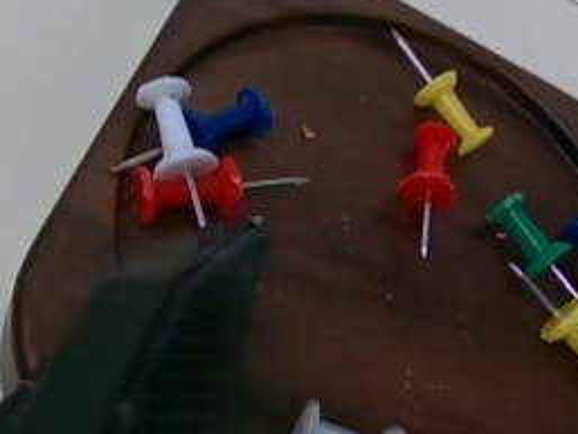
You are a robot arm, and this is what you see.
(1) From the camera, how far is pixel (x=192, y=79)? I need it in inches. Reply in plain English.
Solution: Estimated at 5.9 inches.
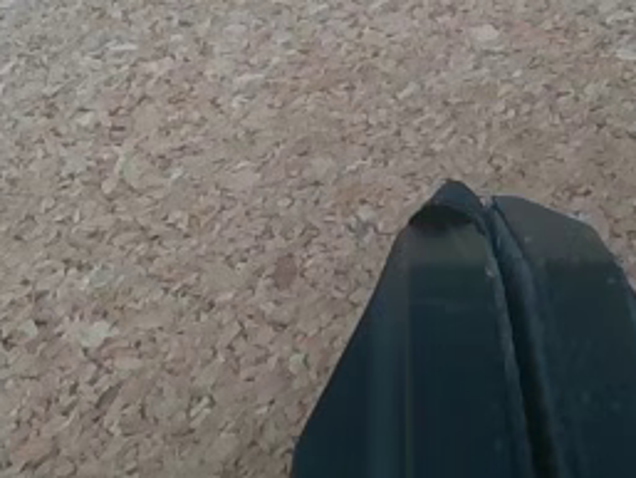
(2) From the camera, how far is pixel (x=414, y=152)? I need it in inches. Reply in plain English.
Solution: Estimated at 4.6 inches.
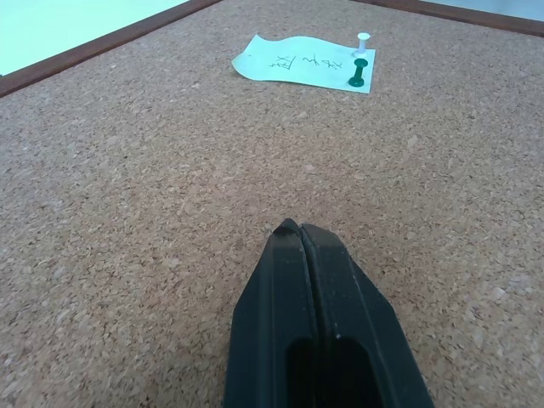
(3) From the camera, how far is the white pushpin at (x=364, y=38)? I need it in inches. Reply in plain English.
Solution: Estimated at 7.5 inches.
